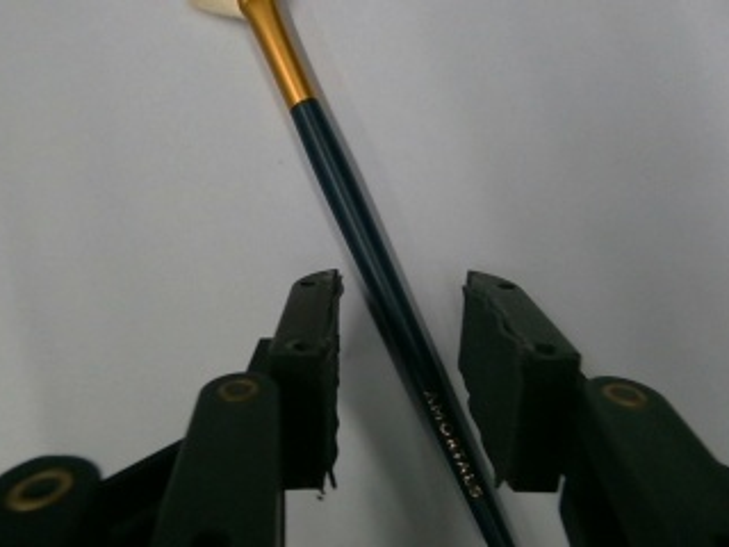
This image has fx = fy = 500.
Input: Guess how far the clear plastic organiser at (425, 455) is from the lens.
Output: The camera can't see the clear plastic organiser from here.
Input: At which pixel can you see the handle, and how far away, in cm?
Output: (372, 260), 10.8 cm
